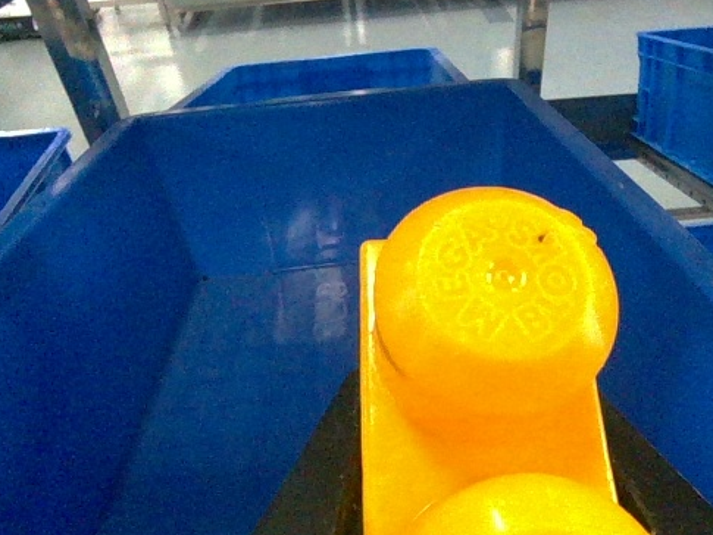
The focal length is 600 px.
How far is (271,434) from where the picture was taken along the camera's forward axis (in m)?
0.427

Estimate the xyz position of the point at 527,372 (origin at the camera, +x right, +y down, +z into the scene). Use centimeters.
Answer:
(1.8, 1.1, 6.1)

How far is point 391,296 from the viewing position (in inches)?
2.70

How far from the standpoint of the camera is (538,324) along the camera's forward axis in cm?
6.1

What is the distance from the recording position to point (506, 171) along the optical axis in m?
0.522

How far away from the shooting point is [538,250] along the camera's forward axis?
65 millimetres

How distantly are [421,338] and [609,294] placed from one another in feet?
0.076

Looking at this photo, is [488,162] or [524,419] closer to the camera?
[524,419]

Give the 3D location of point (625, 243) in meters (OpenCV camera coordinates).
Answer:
(0.138, -0.012, 0.292)

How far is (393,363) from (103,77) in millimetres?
943

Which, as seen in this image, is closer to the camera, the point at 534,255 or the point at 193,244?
the point at 534,255

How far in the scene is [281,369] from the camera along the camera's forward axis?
1.577 feet

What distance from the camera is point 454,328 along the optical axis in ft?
0.200

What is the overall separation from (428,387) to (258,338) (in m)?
0.465

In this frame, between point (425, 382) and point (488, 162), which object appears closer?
point (425, 382)

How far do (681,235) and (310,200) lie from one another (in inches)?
14.41

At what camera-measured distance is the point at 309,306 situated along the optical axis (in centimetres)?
54.7

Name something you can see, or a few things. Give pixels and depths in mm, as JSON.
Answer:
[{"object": "yellow block", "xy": [491, 381], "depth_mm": 61}]
